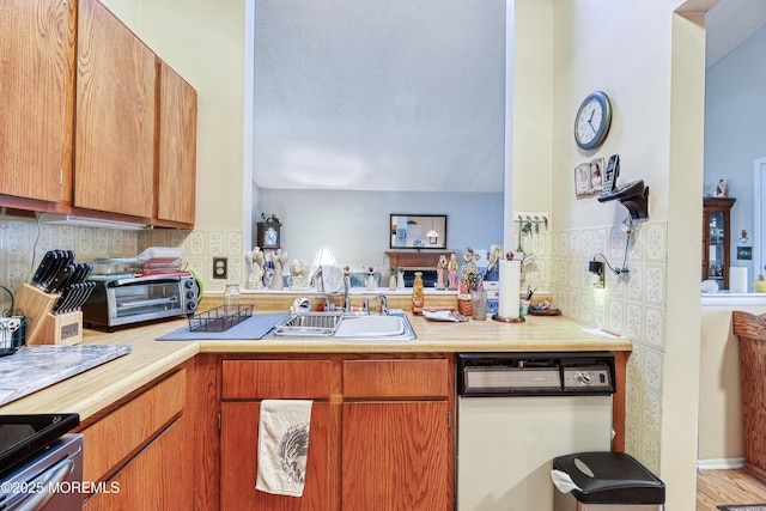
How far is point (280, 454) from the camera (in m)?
1.185
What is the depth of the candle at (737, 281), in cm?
198.8
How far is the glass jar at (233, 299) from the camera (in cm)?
171.5
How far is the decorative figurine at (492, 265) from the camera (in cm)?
186.5
